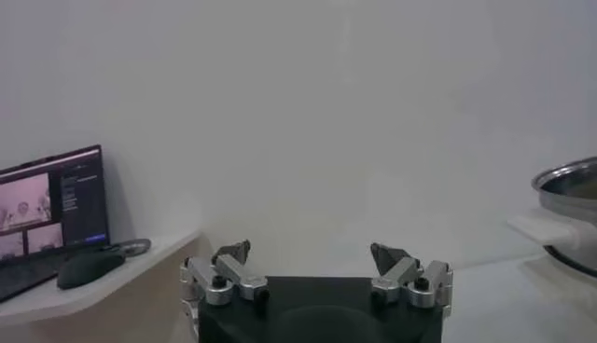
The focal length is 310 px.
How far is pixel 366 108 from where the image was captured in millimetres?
671

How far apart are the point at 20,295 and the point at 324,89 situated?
2.198 feet

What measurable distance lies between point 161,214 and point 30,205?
1.145 ft

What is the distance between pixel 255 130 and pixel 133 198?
368 millimetres

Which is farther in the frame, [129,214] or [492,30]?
[129,214]

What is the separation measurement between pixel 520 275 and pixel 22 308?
2.687 feet

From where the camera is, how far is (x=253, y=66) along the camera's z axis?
2.317ft

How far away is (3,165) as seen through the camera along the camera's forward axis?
837 mm

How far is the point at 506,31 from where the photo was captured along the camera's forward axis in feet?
2.027

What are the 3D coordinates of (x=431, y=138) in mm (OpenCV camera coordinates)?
(278, -77, 654)

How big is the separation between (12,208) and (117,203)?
10.84 inches

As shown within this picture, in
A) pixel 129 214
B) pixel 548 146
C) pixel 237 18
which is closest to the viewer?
pixel 548 146

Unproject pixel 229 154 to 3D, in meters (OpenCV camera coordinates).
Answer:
(-0.172, -0.048, 0.730)

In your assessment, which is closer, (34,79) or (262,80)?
(262,80)

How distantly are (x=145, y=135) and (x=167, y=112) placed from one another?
0.278ft

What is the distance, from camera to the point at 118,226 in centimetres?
79.3

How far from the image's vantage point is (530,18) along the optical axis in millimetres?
610

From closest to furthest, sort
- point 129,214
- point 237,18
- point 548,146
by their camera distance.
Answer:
point 548,146 → point 237,18 → point 129,214

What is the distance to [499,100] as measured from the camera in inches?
24.73

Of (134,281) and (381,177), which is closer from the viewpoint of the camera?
(381,177)

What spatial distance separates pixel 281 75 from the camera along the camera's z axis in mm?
697

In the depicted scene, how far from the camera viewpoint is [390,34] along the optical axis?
653 mm

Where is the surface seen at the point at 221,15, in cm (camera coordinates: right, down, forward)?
(-18.7, -37.2, 71.2)
